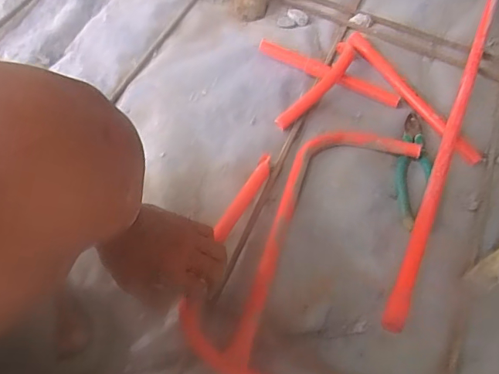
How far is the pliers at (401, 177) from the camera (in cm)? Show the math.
Edges: (414, 112), (409, 229)
Physical size parallel to the image plane ≈ 17.7 cm
Apparent size = √((414 − 409)² + (229 − 112)²) = 117 px
Focal length ≈ 450 px
Depth = focal length × physical size ÷ apparent size = 450 × 17.7 ÷ 117 = 68.1 cm
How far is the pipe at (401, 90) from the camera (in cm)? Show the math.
Edges: (350, 33), (478, 161)
Physical size parallel to the image plane ≈ 29.9 cm
Apparent size = √((478 − 350)² + (161 − 33)²) = 181 px
Depth = focal length × physical size ÷ apparent size = 450 × 29.9 ÷ 181 = 74.3 cm
